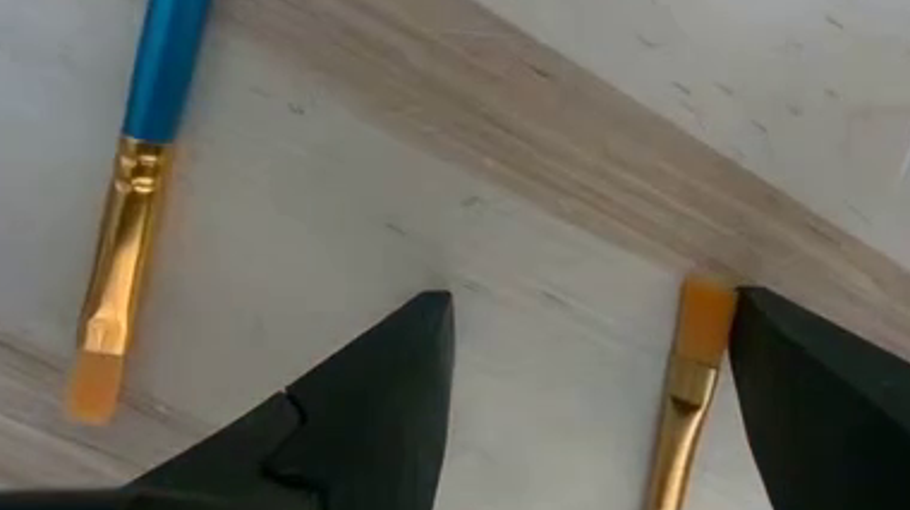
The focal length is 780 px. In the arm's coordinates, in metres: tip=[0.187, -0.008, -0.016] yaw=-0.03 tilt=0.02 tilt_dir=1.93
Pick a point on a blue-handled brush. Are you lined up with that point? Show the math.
Blue-handled brush: at (676, 451)
Going straight down, the gripper lands at: (608, 331)
Gap right in the image ≈ 0.011 m
Gap up in the image ≈ -0.018 m
Image right, in the arm's axes = (cos(yaw), sin(yaw)) = (cos(-0.03), sin(-0.03)) = (1.000, -0.030)
Image up, in the arm's axes = (-sin(yaw), cos(yaw)) = (0.030, 1.000)
Move = gap right · image right + gap up · image up = 0.011 · (1.000, -0.030) + (-0.018) · (0.030, 1.000) = (0.010, -0.018) m
New position = tip + move = (0.187, -0.008) + (0.010, -0.018) = (0.197, -0.026) m
Length of the move = √(0.010² + (-0.018)²) = 0.021 m
Lined up (within 0.02 m)? 0.021 ≥ 0.02, so no
